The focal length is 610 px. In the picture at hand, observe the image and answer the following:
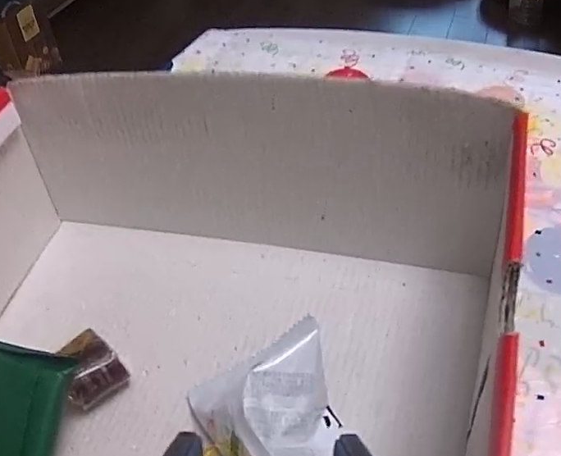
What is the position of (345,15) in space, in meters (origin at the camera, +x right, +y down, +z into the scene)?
(0.254, -0.836, 2.299)

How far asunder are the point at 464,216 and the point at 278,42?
0.313m

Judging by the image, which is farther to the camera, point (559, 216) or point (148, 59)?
point (148, 59)

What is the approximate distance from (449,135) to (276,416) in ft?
0.472

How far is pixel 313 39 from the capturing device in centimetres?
53.9

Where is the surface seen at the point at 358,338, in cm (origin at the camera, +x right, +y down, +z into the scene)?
(3.9, 5.4, 29.9)

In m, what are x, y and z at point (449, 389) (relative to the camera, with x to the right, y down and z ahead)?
(0.079, 0.074, 0.271)

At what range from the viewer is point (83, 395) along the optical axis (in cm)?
27.2

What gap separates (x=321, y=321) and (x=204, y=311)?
0.063 meters

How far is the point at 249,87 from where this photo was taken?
11.29 inches

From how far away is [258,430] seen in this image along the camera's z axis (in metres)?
0.225

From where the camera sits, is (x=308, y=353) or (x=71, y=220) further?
(x=71, y=220)

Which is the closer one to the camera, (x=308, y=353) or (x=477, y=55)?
(x=308, y=353)

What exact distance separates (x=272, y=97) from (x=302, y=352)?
0.120 metres

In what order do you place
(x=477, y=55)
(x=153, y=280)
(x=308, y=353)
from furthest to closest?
(x=477, y=55) → (x=153, y=280) → (x=308, y=353)

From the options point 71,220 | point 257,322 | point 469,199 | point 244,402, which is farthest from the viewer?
point 71,220

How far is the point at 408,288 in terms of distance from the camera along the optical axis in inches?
12.48

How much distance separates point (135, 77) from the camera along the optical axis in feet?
0.988

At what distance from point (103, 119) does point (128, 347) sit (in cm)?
12.5

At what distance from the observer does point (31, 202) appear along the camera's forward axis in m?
0.360

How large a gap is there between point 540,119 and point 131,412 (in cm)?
34.5

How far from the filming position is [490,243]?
299 millimetres

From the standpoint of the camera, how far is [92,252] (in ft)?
1.201
